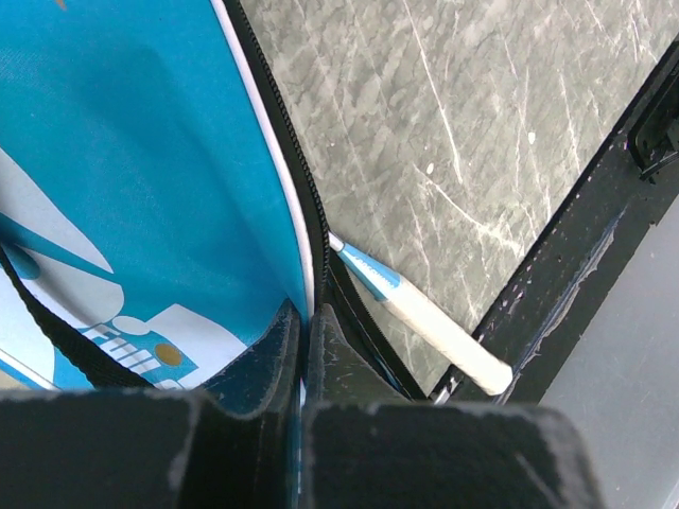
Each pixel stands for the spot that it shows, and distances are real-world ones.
Find the distance between the spot at (359, 315) and the spot at (458, 112). Tell me briefly. Answer: Around 0.166 metres.
What is the distance between the camera and the spot at (603, 273)? Answer in a sentence. Answer: That's 0.458 metres.
Which of these is closer to the viewer: the spot at (42, 214) or the spot at (263, 95)? Answer in a sentence. Answer: It's the spot at (263, 95).
Distance of the spot at (359, 315) from camera < 0.5 metres? Answer: yes
Along the viewing direction, how far away is the spot at (458, 112)? Tell me briefly. Answer: 0.340 metres from the camera.
Relative to the camera, is the spot at (11, 87) farther off than the spot at (535, 221)? Answer: no
What is the distance between the spot at (11, 87) and the spot at (535, 221), measured point to point? Answer in a sentence. Answer: I'd say 0.378 metres.
